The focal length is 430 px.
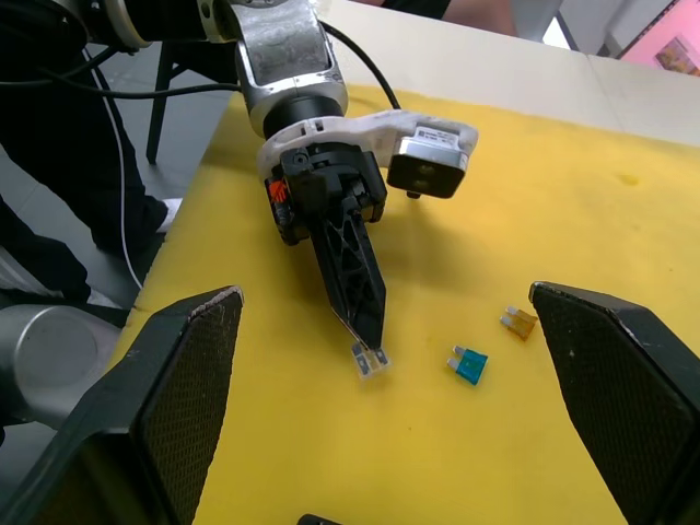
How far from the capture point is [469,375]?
228 millimetres

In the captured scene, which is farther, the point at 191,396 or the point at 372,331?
the point at 372,331

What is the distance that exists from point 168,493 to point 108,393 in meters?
0.018

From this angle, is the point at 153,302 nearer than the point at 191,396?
No

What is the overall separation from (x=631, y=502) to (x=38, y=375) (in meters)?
0.390

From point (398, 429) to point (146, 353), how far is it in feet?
0.543

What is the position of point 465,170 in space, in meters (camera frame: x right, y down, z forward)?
(0.059, -0.049, 0.223)

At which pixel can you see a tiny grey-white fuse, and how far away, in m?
(369,359), 0.226 m

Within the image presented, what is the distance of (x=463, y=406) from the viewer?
22.1 cm

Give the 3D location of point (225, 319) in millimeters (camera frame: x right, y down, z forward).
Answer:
(-27, 12, 93)

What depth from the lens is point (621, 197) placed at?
13.95 inches

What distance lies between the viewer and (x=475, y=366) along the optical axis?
231 millimetres

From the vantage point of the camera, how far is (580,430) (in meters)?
0.085

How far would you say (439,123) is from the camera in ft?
0.735

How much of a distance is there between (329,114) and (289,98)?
24 mm

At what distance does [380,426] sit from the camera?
8.20 inches

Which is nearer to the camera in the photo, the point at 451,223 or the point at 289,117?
the point at 289,117

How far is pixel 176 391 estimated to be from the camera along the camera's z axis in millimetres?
66
